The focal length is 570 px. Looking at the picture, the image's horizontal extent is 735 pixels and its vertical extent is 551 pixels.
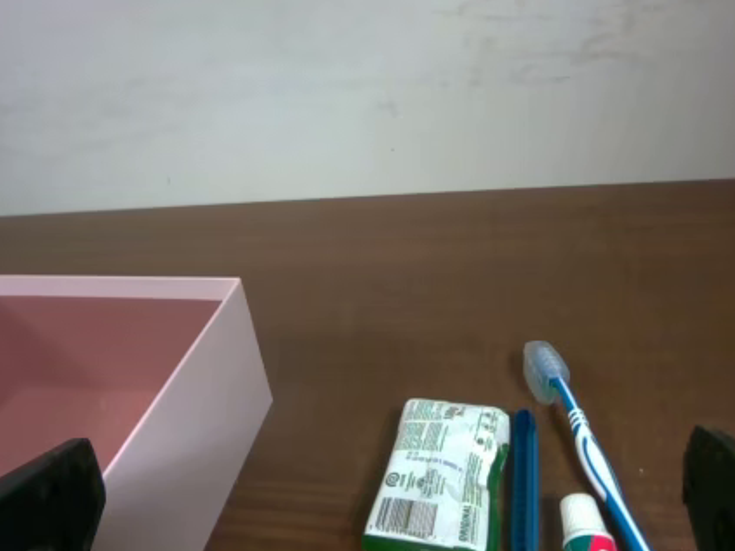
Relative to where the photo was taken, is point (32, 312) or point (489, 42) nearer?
point (32, 312)

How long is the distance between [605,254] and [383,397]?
24.1 cm

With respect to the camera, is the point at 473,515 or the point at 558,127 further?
the point at 558,127

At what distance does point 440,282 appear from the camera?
464 mm

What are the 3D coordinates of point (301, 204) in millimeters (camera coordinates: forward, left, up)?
(638, 74, 81)

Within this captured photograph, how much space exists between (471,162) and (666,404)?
1.127 ft

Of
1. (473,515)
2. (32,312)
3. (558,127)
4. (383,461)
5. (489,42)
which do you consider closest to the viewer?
(473,515)

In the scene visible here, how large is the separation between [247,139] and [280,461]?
400 millimetres

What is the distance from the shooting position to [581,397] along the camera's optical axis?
1.097 ft

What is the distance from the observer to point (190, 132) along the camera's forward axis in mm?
621

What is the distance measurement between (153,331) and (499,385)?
0.713ft

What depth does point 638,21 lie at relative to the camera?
50.8 cm

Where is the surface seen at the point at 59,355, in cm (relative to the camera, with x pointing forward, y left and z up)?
(38.1, 20.8, -5.4)

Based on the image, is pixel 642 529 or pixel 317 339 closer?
pixel 642 529

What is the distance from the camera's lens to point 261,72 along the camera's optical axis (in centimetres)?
57.5

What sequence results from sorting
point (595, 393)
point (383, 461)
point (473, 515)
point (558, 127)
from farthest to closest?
point (558, 127)
point (595, 393)
point (383, 461)
point (473, 515)

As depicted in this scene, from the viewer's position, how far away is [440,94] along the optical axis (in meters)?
0.56

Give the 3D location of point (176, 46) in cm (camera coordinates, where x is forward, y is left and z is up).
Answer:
(57.2, 19.6, 23.5)

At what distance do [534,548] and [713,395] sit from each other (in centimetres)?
15.6

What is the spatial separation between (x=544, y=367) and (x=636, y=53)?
0.36 metres

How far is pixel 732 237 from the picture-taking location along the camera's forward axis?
0.47 meters

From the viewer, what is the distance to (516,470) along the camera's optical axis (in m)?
0.28

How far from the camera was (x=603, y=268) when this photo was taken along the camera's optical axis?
452mm
